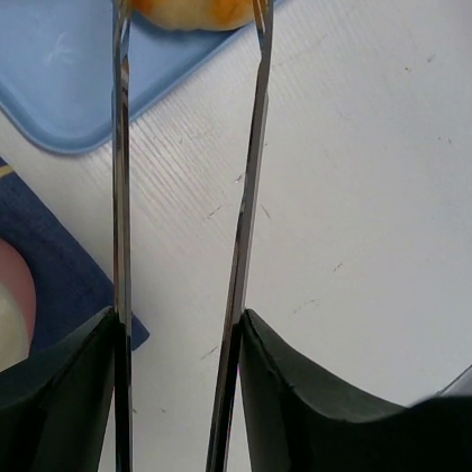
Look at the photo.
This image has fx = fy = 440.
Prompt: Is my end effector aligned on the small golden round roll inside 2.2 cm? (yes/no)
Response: No.

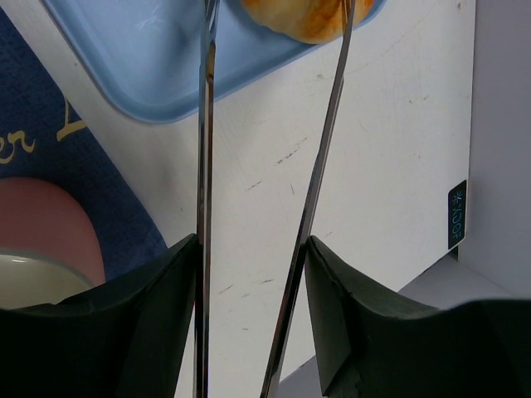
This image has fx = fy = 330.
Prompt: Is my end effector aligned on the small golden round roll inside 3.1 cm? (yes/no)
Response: No.

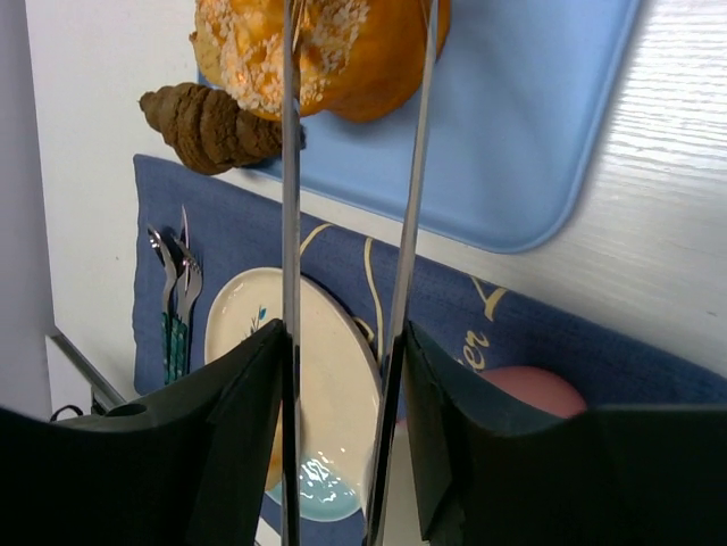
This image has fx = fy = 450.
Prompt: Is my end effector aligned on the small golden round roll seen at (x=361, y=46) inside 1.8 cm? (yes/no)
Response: No.

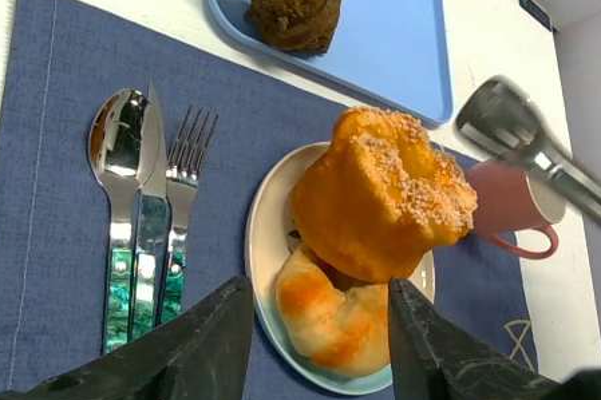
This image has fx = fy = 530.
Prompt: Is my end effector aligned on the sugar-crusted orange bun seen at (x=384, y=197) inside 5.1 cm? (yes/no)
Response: No.

